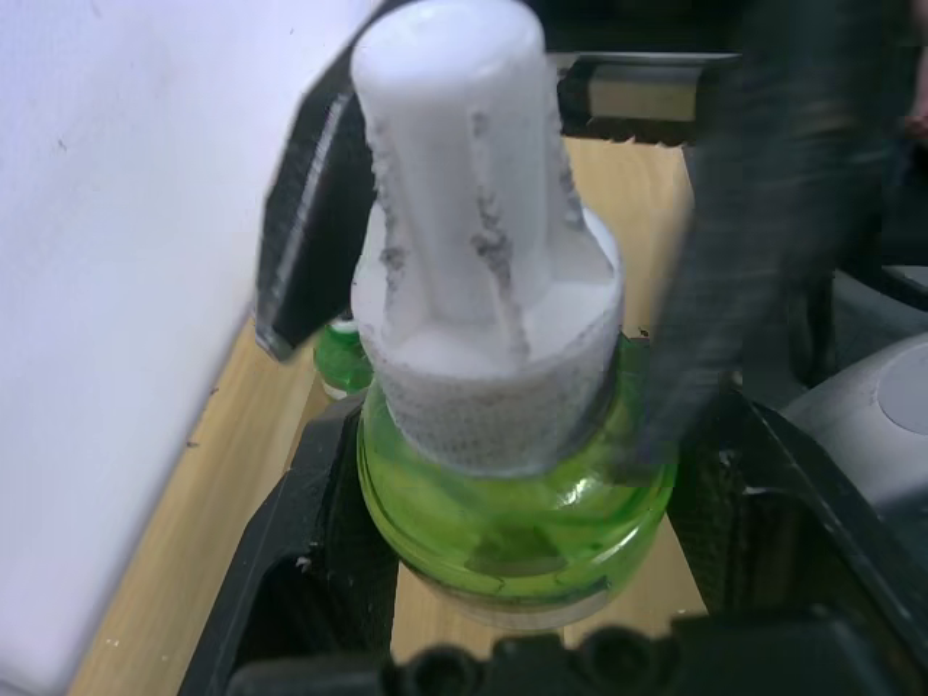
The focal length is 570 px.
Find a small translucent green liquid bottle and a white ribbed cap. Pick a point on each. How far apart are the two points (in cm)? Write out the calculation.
Small translucent green liquid bottle: pixel (532, 551), depth ~ 6.5 cm
White ribbed cap: pixel (432, 297), depth ~ 5.7 cm
Offset in the image plane ~ 3.0 cm
Depth offset = 6.5 - 5.7 = 0.8 cm
Distance = sqrt(offset in the image plane**2 + depth offset**2) = sqrt(3.0**2 + 0.8**2) = 3.1 cm
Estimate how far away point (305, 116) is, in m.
0.075
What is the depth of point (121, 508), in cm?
28.3
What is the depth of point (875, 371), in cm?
33.5
